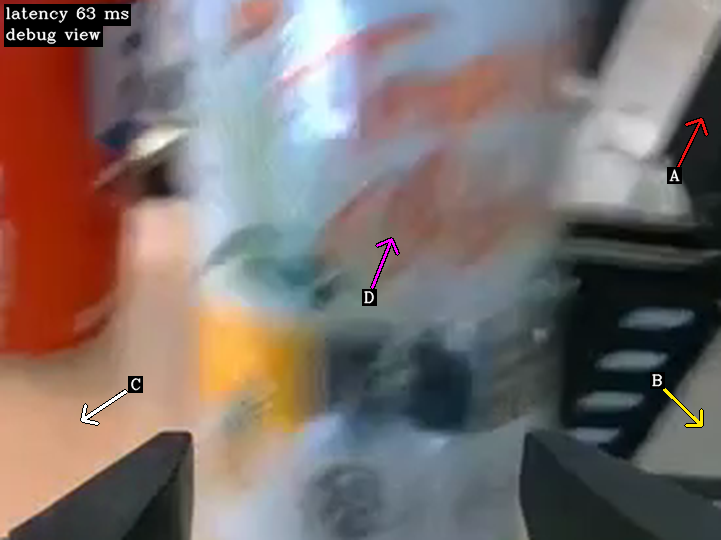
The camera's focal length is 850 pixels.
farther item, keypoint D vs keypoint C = Keypoint C
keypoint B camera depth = 1984 millimeters
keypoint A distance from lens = 2805 millimeters
